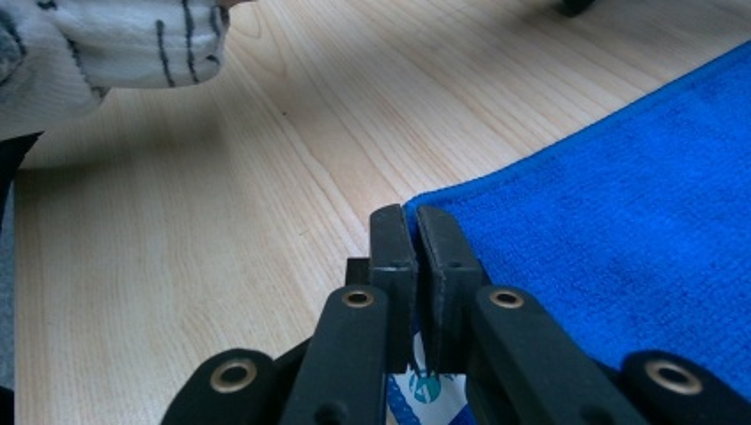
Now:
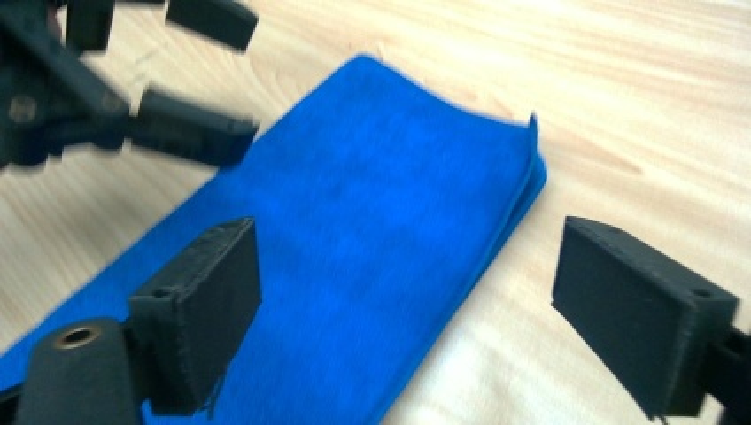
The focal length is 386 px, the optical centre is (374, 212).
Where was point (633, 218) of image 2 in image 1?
out of view
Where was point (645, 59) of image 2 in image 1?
out of view
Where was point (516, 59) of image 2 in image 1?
out of view
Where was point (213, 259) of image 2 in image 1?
on the gripper
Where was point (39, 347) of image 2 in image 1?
on the gripper
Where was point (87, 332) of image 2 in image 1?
on the gripper
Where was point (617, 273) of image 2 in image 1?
on the gripper
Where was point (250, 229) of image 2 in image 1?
on the gripper
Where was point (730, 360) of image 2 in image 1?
on the gripper
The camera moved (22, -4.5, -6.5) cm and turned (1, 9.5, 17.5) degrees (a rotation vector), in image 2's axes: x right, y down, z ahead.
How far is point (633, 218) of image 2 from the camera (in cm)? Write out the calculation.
In image 1: out of view, so can't triangulate
Depth by eye ≈ 18.1 cm
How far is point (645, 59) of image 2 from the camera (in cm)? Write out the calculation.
In image 1: out of view, so can't triangulate
Depth by eye ≈ 23.5 cm
